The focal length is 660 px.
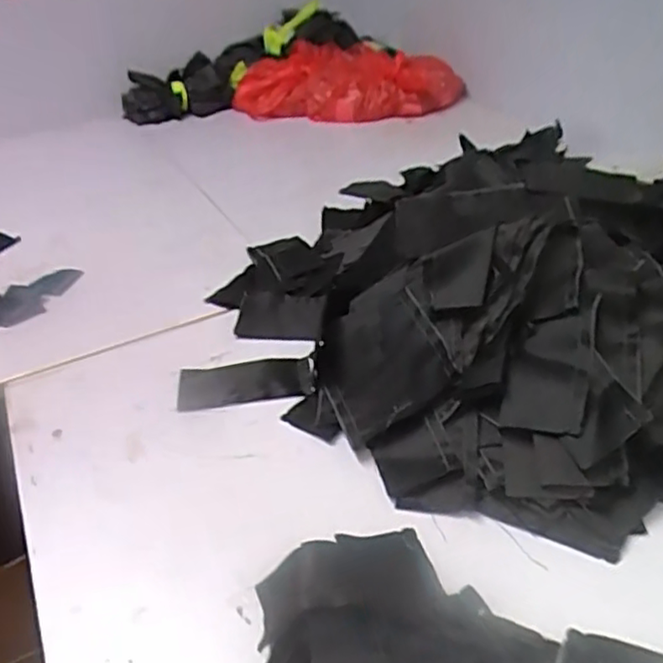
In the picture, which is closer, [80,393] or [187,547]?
[187,547]

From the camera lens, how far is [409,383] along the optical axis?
500 millimetres

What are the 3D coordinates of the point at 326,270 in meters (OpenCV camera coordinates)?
(-0.006, -0.066, 0.719)

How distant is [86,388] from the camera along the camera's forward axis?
61.0cm

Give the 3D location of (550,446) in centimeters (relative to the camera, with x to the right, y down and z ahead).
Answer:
(14.6, 7.7, 44.1)

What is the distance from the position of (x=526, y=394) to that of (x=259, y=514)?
202 mm

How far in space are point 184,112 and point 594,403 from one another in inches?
48.02

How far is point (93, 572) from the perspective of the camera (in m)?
0.435

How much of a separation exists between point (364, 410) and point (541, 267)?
0.559 feet

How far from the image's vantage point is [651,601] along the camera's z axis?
1.259 ft

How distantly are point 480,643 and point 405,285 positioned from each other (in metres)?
0.301

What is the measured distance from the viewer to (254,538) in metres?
0.441

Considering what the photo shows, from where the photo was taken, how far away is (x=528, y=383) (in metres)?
0.464

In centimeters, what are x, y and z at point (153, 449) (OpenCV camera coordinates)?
(-14.2, 9.4, 52.7)

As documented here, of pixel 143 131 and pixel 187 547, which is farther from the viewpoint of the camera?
pixel 143 131

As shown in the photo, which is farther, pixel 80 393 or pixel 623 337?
pixel 80 393

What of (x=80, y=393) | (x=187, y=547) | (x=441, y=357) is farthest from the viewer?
(x=80, y=393)

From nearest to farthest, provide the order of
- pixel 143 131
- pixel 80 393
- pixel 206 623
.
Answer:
pixel 206 623 → pixel 80 393 → pixel 143 131

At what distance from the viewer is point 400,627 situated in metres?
0.360

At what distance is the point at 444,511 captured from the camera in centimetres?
44.9

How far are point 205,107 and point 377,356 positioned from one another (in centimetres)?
107.3

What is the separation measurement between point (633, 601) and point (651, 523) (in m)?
0.059

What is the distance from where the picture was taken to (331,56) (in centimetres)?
132.1
